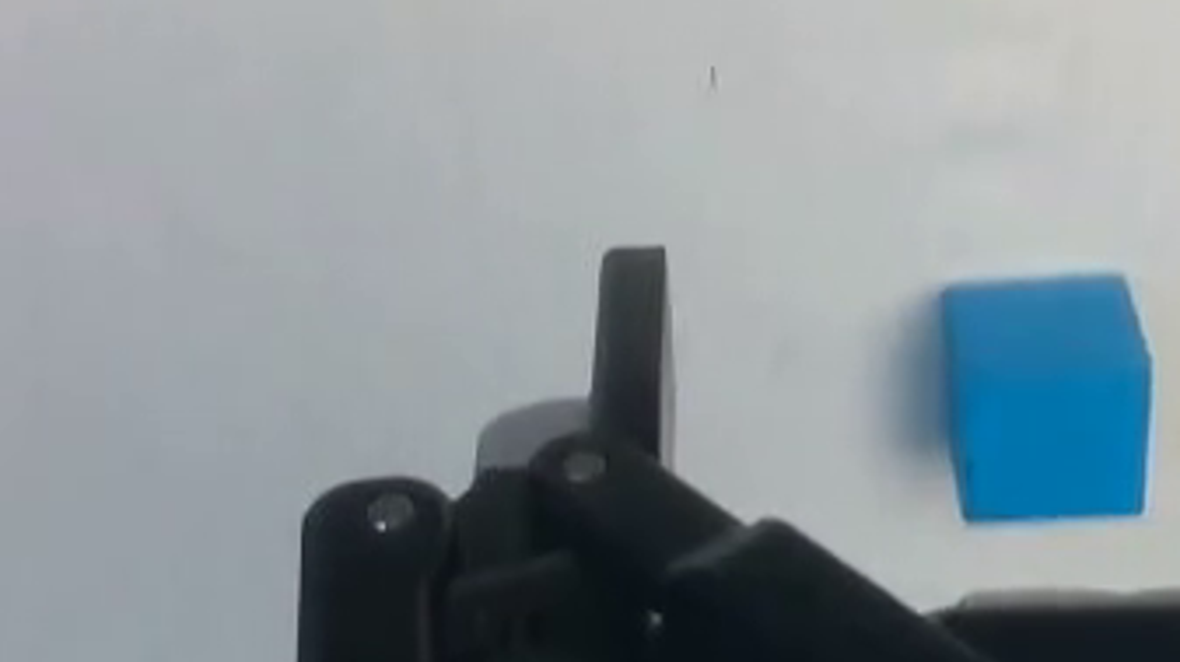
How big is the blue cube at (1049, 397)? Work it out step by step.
Physical size ≈ 6.6 cm
Endpoints: (1044, 277), (1054, 515)
Size in the image = √((1054 - 1044)² + (515 - 277)²) = 238 px
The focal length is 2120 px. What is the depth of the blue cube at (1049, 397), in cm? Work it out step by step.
Distance from the camera = focal length · physical size / size in the image = 2120 · 6.6 / 238 = 58.8 cm
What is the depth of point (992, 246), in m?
0.58
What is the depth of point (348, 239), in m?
0.57
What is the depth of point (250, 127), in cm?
55.4
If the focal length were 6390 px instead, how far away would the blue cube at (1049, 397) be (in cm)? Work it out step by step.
Distance from the camera = focal length · physical size / size in the image = 6390 · 6.6 / 238 = 177.2 cm
